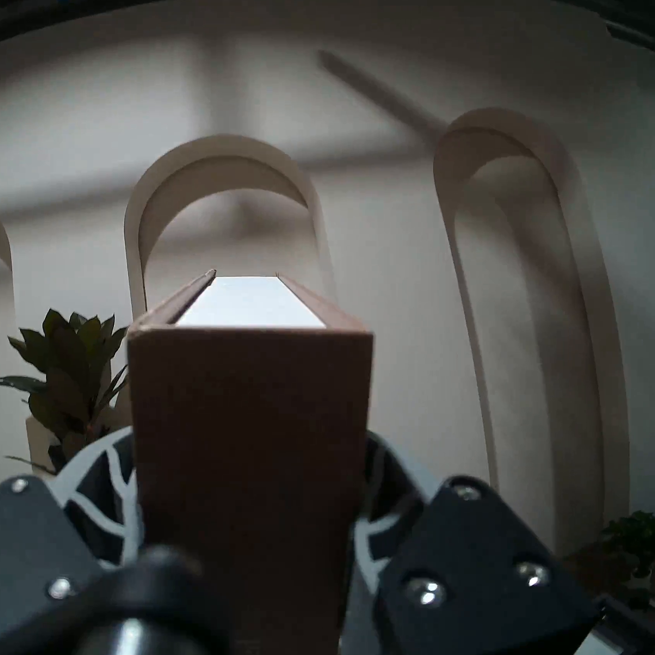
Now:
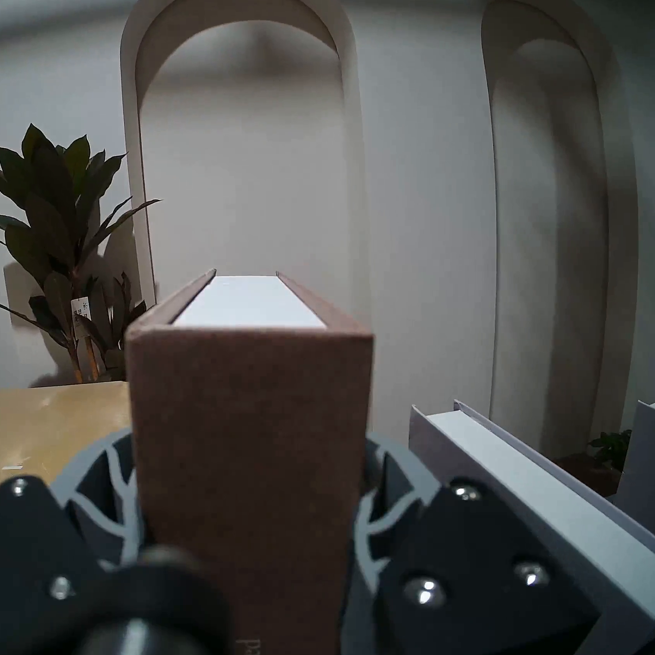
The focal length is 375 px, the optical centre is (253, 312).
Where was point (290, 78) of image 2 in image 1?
[270, 236]
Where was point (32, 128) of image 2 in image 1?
[51, 312]
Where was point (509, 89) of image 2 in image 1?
[468, 213]
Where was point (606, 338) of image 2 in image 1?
[603, 427]
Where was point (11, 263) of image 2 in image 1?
[32, 418]
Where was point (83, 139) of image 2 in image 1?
[95, 319]
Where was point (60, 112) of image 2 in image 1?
[75, 282]
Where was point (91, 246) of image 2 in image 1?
[103, 401]
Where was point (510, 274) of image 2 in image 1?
[496, 383]
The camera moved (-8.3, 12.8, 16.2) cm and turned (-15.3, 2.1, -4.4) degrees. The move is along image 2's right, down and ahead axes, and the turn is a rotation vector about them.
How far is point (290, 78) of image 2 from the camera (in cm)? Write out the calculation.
Same point in image 1: (270, 236)
Lens distortion: too large to triangulate
Depth ~ 136.4 cm
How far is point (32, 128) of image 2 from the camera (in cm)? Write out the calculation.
Same point in image 1: (51, 312)
Lens distortion: too large to triangulate
Depth ~ 88.7 cm
